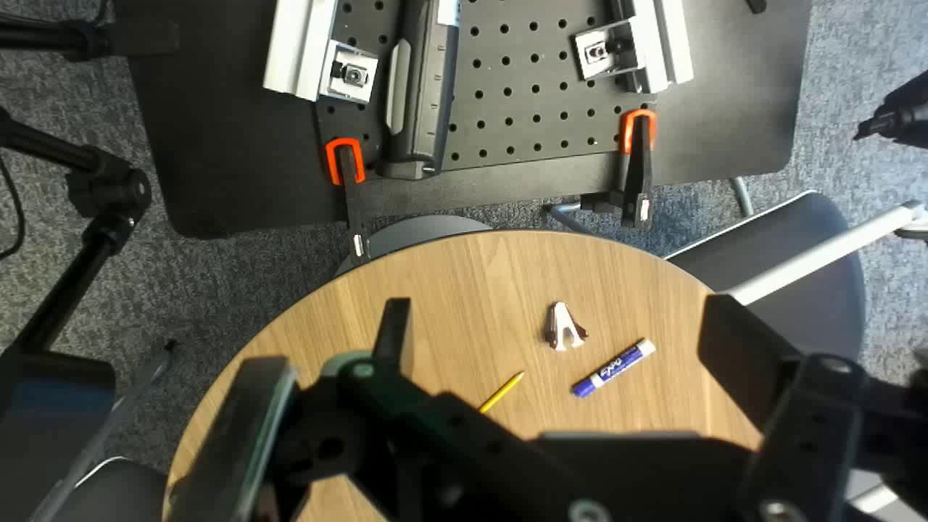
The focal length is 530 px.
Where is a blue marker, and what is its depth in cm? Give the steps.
Pixel: (626, 359)
Edge pixels: (573, 394), (652, 343)
Span in pixels = sqrt((652 - 573)^2 + (394 - 343)^2) = 94 px
Real span: about 12.8 cm
Depth = focal length * real span / span in pixels = 530 * 12.8 / 94 = 72.2 cm
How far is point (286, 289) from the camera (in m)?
1.37
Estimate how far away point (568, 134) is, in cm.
48.7
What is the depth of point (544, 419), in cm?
74.6
